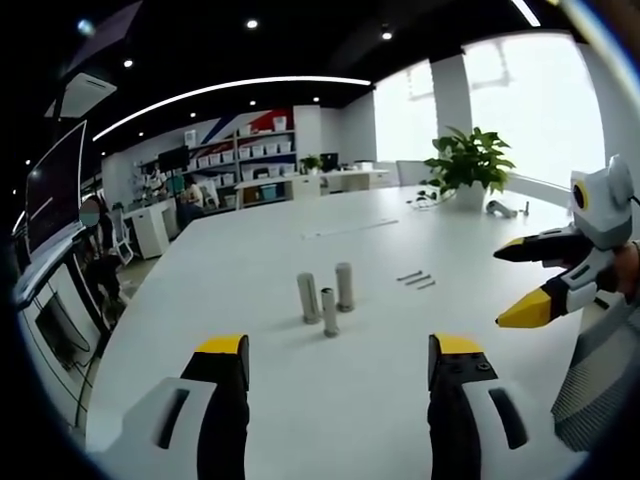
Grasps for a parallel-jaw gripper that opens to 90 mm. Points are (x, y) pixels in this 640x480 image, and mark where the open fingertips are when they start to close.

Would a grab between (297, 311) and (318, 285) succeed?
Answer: Yes

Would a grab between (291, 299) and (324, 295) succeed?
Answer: Yes

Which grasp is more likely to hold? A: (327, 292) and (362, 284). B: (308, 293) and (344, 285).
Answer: A

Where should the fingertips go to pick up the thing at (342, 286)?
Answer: [[328, 287], [360, 286]]

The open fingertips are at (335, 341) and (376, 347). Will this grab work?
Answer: No

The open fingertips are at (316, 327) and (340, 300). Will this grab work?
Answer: Yes

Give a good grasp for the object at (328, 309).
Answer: [[313, 314], [345, 311]]

